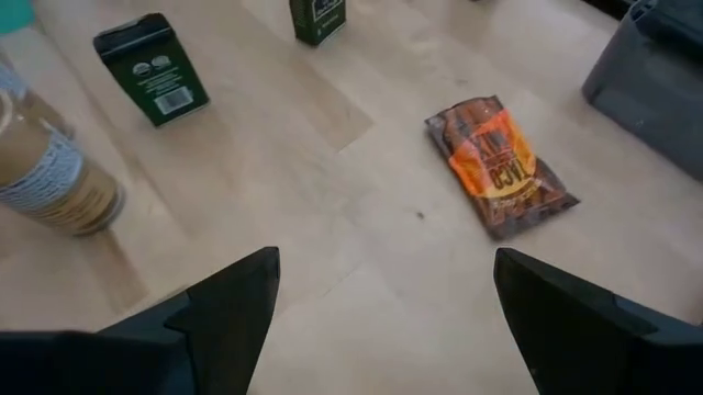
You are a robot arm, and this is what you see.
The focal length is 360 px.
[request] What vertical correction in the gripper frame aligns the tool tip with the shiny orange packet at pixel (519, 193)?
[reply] The up/down offset of the shiny orange packet at pixel (519, 193) from the tool axis, in gripper coordinates, is 1.6 in down.
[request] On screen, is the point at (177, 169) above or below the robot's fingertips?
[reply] In the picture, the point at (177, 169) is above the robot's fingertips.
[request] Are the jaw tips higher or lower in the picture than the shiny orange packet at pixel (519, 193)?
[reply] The jaw tips are lower in the picture.
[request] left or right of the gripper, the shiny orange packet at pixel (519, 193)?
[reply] Looks like right.
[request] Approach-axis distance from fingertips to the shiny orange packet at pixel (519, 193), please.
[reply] The shiny orange packet at pixel (519, 193) is 7.0 in ahead.
